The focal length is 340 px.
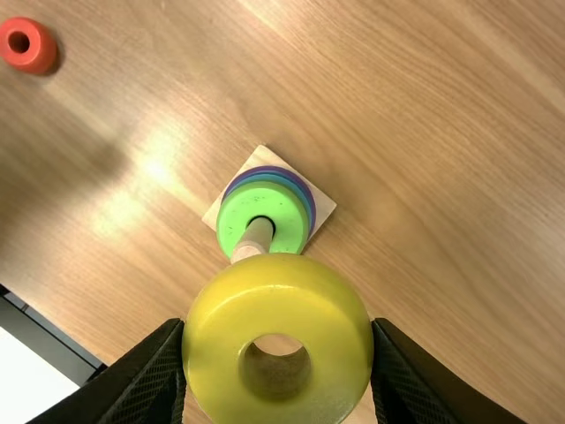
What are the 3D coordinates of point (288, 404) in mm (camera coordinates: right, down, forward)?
(3, 45, 81)

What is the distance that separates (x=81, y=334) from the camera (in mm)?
331

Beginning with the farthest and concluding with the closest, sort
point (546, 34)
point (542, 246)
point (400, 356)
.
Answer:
1. point (542, 246)
2. point (546, 34)
3. point (400, 356)

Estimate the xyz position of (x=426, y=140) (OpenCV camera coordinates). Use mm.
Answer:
(133, -65, 304)

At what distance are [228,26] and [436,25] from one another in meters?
0.179

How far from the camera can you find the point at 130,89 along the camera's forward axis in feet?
0.987

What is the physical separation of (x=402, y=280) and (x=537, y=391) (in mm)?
180

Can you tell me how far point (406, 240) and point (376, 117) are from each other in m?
0.115

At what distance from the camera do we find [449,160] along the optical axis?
30.6cm

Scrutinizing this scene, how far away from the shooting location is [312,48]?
11.60 inches

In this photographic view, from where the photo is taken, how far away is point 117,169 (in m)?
0.310

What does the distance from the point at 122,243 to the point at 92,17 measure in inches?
7.89

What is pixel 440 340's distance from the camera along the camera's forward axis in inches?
12.92

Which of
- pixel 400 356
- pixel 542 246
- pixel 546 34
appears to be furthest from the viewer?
pixel 542 246

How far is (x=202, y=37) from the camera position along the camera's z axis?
0.967 ft

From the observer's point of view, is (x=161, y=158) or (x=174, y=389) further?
(x=161, y=158)

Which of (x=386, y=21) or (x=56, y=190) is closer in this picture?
(x=386, y=21)

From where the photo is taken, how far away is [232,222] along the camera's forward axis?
0.673 ft

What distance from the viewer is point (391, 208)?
12.29 inches

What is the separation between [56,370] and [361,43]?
42.7cm

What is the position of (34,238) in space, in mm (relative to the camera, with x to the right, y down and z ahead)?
(-228, 23, 319)

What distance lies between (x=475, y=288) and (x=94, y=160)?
14.69 inches

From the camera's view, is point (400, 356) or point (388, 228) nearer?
point (400, 356)
